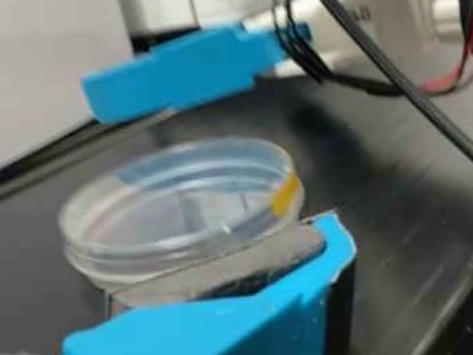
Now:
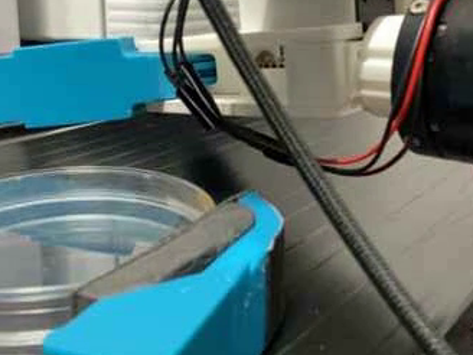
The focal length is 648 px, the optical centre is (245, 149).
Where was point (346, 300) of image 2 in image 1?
[453, 189]
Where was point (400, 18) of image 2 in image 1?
out of view
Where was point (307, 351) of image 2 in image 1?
[432, 227]
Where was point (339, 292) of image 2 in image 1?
[446, 185]
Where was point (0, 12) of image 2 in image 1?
[108, 17]
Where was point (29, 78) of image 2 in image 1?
[166, 69]
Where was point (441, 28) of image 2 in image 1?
out of view
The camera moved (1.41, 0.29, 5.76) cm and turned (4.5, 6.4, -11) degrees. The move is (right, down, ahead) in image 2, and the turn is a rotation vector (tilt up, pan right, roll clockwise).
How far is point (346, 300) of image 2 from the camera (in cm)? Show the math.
In image 1: (453, 189)
Lens distortion: small
Corrected for the turn = (453, 189) rotated by (-4.5, -6.4, 11) degrees = (362, 270)
Shift in y = 270 - 300 = -30 px
Pixels from centre = 270 - 149 = 121 px
Depth = (focal length · move down - pixels from centre · move ahead) / shift = (648 · 0.29 - 121 · 5.76) / (-30) = (187.92 - 696.96) / (-30) = -509.04 / (-30) = 17.0 cm
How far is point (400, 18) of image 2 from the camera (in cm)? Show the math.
In image 1: out of view, so can't triangulate
Depth by eye ≈ 18.9 cm
